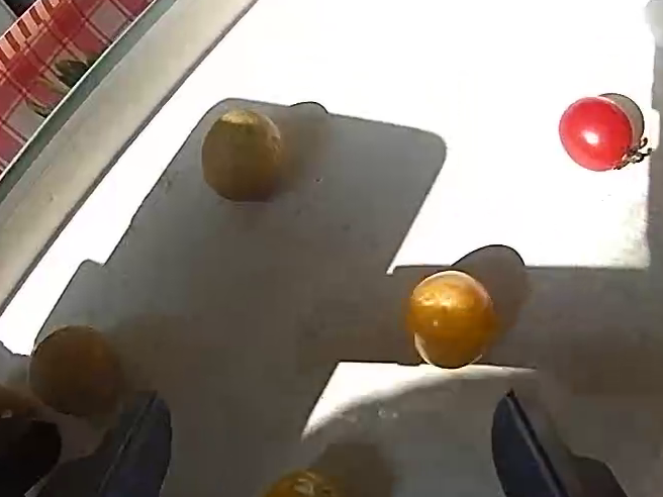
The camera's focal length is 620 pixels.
**Question:** Working right-to-left across the frame, which of the red tomato @ (594, 131) and the orange-yellow fruit @ (454, 322) gets handled last, the red tomato @ (594, 131) or the orange-yellow fruit @ (454, 322)?
**Answer:** the orange-yellow fruit

**Question:** From which side should air be blown at the orange-yellow fruit @ (454, 322) to move it toward the photo's middle, right or left?
**Answer:** right

**Question:** A speaker who always confuses left and right asks for 'the left one' of the brown-yellow fruit @ (78, 377) and the red tomato @ (594, 131) in this picture. Which do they actually want, the red tomato @ (594, 131) or the brown-yellow fruit @ (78, 377)?
**Answer:** the red tomato

**Question:** Where would the brown-yellow fruit @ (78, 377) land, bottom or top, once the image is given a quarter-turn counterclockwise?
**Answer:** bottom

